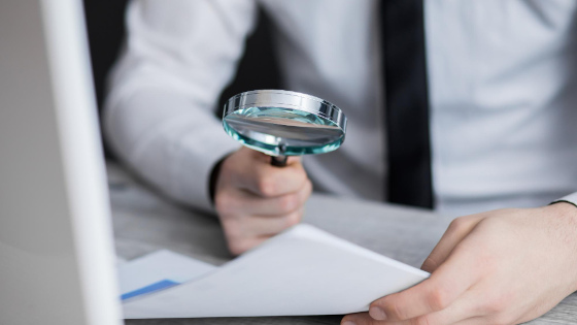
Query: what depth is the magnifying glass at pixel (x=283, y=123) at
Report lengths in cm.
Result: 57.5
